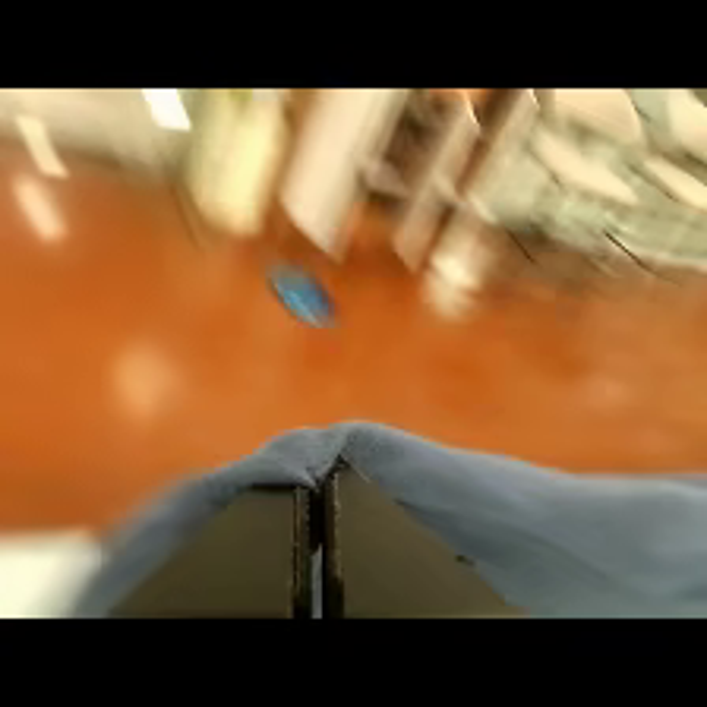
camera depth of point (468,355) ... 2.27 metres.
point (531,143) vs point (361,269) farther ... Point (531,143).
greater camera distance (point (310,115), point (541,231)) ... Point (541,231).
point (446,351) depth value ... 2.24 metres.
